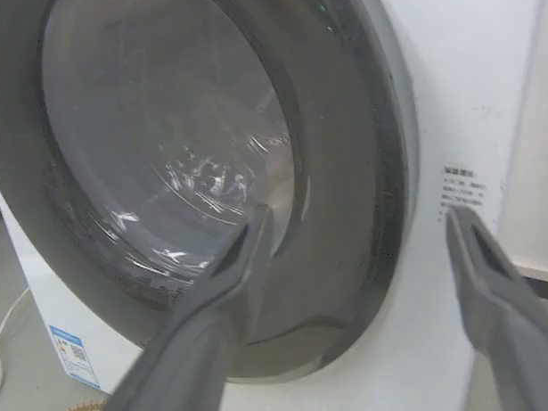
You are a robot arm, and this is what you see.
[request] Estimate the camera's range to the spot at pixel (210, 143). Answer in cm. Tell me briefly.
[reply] Depth: 44.1 centimetres.
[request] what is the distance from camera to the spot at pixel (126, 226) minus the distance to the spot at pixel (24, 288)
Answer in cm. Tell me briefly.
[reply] -52.7 centimetres, approximately.
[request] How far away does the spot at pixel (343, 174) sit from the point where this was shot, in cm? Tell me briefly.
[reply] Looks like 28.0 centimetres.
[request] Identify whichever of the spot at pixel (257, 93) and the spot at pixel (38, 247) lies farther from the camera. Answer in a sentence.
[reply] The spot at pixel (38, 247) lies farther out.
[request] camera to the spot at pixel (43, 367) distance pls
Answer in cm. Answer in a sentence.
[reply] It's about 83.5 centimetres away.
